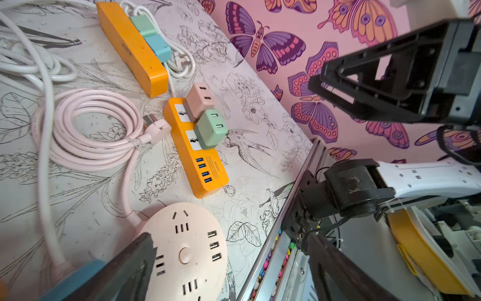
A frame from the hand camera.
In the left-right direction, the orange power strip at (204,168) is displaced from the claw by 42 millimetres to the left.
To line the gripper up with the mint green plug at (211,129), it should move 31 millimetres to the left and 0 millimetres up.
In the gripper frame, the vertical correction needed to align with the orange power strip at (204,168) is 51 millimetres down.
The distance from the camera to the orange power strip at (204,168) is 250 millimetres.
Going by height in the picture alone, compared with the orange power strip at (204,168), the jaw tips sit lower.
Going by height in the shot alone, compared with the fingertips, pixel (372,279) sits lower.
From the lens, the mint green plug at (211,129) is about 243 millimetres away.
